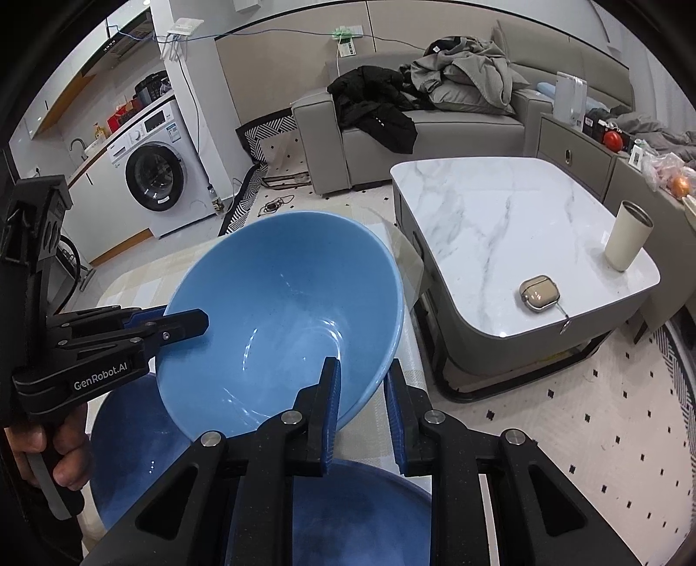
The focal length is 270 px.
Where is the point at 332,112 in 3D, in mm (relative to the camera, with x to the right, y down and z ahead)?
(-135, -893, 1038)

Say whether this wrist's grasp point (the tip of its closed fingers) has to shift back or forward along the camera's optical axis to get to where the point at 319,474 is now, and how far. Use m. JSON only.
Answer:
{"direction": "back", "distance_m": 0.066}

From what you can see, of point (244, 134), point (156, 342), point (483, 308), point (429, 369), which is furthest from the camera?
point (244, 134)

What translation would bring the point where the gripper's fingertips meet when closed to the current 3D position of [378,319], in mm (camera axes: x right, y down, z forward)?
(11, -24, 45)

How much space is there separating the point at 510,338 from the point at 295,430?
377 millimetres

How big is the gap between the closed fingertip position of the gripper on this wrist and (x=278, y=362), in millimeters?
111

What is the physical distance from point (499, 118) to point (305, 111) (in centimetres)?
109.3

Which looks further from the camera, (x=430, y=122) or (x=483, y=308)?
(x=430, y=122)

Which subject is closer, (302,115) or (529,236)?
(529,236)

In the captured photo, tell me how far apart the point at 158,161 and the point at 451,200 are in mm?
1891

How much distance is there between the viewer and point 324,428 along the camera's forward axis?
0.252 feet

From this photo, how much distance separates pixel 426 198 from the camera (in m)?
0.605

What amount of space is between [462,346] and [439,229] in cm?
24.4

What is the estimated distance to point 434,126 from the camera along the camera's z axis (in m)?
1.108

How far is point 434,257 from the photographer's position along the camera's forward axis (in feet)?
1.555

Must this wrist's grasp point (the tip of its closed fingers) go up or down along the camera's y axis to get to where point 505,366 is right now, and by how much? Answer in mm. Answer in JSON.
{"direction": "down", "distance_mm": 88}

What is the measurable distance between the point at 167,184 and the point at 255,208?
2.405ft

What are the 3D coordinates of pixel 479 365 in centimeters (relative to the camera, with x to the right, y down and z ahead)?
(21.5, 11.8, 43.7)

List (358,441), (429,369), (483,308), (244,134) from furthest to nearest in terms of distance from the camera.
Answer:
(244,134)
(429,369)
(483,308)
(358,441)

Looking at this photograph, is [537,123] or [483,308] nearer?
[483,308]

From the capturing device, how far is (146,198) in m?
1.311

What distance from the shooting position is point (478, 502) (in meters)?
0.043

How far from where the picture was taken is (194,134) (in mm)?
1157

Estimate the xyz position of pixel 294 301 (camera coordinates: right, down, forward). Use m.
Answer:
(-0.058, 0.001, 0.230)

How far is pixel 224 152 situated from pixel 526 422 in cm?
206.0

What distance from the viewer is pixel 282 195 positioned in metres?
1.564

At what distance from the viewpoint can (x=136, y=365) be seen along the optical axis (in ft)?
0.358
